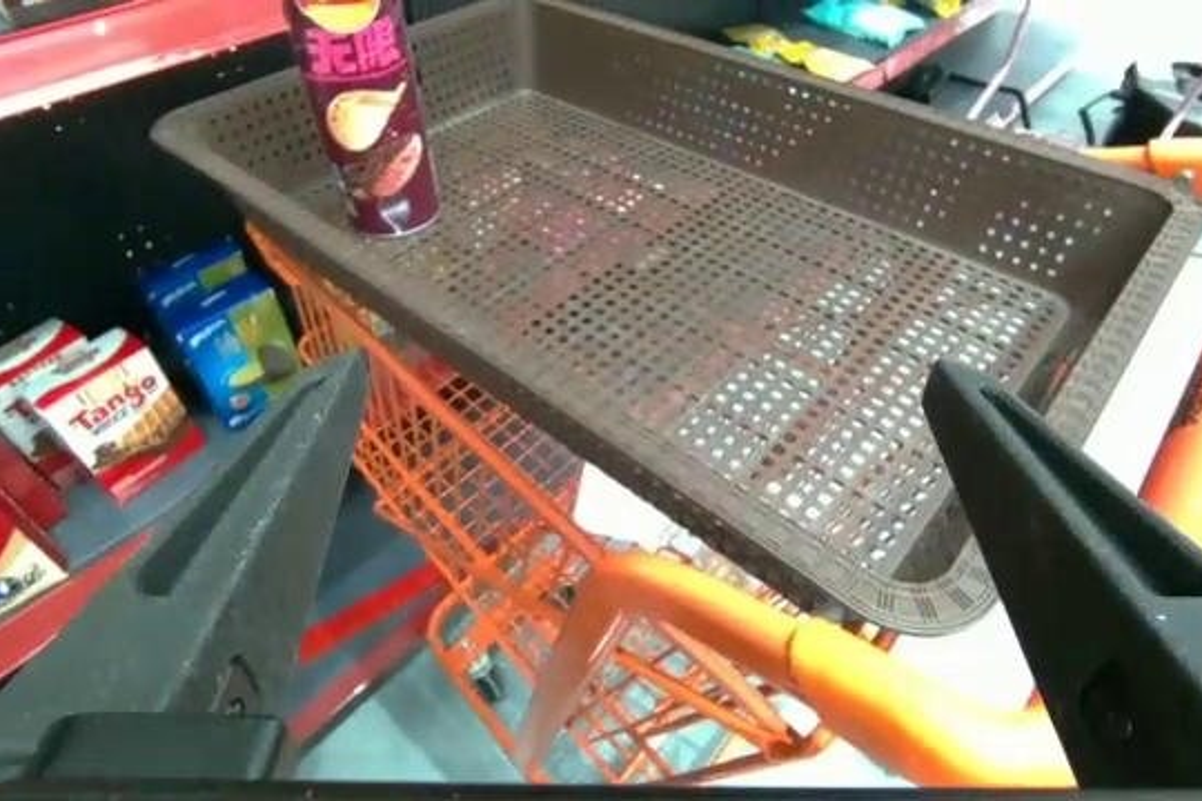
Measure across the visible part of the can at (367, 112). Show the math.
True size ~ 6.5 cm
Endpoints: (318, 123), (421, 102)
Apparent size = sqrt((421 - 318)**2 + (123 - 102)**2) = 105 px
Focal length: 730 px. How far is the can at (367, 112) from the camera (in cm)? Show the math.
Depth = focal length * true size / apparent size = 730 * 6.5 / 105 = 45.2 cm
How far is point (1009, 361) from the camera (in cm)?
41.8
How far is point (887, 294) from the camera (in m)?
0.465
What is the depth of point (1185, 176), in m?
0.402
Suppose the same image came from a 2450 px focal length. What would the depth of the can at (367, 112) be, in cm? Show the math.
Depth = focal length * true size / apparent size = 2450 * 6.5 / 105 = 151.7 cm
